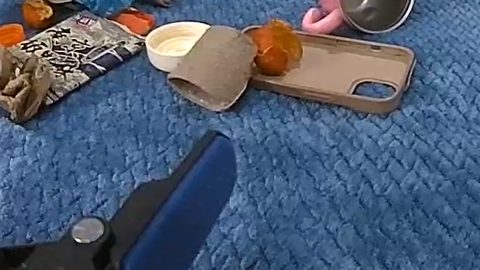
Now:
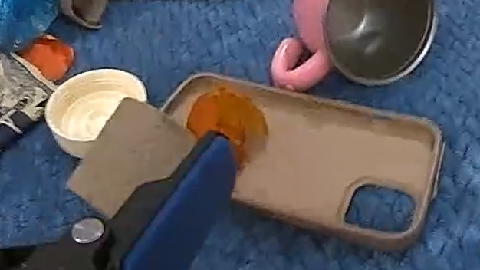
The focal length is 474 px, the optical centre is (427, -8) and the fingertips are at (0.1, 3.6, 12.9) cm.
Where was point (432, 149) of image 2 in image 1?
[408, 63]
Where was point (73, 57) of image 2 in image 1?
[154, 22]
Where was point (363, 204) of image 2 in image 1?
[363, 91]
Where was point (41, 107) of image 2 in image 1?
[138, 44]
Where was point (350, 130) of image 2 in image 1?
[356, 55]
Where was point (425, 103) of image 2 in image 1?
[405, 41]
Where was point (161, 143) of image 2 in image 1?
[237, 49]
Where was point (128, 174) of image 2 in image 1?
[214, 66]
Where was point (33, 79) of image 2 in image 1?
[125, 32]
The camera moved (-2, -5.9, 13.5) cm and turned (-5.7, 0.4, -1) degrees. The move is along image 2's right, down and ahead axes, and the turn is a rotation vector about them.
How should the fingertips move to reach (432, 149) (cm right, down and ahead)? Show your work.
In image 1: (408, 63)
Lens distortion: small
With the camera's turn undone = (408, 63) rotated by (5.7, -0.4, 1) degrees = (404, 15)
Shift in y = 15 - 149 = -134 px
Pixels from centre = 15 - (-8) = 23 px
Depth = (focal length × move down - pixels from centre × move ahead) / shift = (474 × (-5.9) - 23 × 13.5) / (-134) = (-2796.6 - 310.5) / (-134) = -3107.1 / (-134) = 23.2 cm
Right of the camera ≈ 0.3 cm
Down from the camera ≈ 8.0 cm
From the fingertips = (right, down, depth) - fingertips = (0.3, 8.0, 23.2) - (0.1, 3.6, 12.9) = (0.2, 4.4, 10.3) cm
Would closing now pinch that exact spot? no
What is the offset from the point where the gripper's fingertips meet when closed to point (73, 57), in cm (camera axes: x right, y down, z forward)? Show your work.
In image 1: (154, 22)
Lens distortion: too large to triangulate
Depth ≈ 24.8 cm
Right of the camera ≈ -23.5 cm
Down from the camera ≈ 4.3 cm
From the fingertips = (right, down, depth) - fingertips = (-23.5, 4.3, 24.8) - (0.1, 3.6, 12.9) = (-23.6, 0.7, 11.9) cm
Would closing now pinch that exact spot? no
